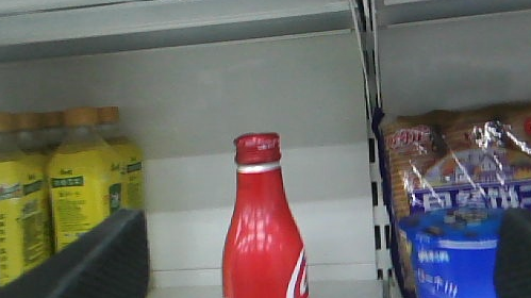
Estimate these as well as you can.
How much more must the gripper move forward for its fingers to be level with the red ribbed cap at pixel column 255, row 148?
7.4 in

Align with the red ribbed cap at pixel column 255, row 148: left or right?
Left

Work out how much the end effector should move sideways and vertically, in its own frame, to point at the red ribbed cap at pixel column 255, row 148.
1.5 in left, 2.4 in down

